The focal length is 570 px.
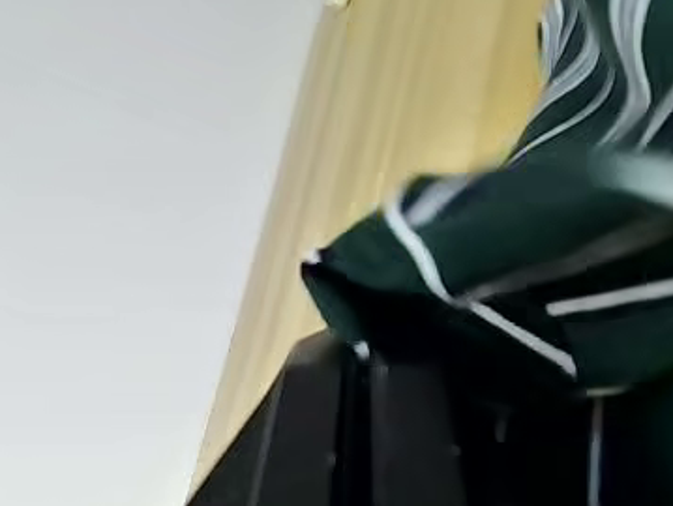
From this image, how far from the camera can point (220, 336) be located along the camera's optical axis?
67.0 cm

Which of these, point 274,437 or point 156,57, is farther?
point 156,57

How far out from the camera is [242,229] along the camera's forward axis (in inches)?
27.48

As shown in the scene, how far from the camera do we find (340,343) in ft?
0.242

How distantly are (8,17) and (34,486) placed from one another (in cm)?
50.0

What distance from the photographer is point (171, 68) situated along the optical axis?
2.271 feet

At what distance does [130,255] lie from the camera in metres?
0.649

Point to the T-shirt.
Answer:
(647,252)

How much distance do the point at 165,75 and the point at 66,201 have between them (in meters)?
0.188

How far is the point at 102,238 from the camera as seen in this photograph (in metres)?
0.640

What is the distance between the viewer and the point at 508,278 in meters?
0.076

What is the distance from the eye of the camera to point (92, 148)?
648 mm

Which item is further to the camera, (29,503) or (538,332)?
(29,503)

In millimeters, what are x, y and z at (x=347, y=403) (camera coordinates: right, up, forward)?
(1, -18, 69)

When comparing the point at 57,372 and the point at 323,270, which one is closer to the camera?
the point at 323,270

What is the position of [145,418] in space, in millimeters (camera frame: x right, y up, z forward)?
(-213, -186, 636)

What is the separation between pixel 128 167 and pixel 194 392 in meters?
0.269

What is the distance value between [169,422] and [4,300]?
21.5cm
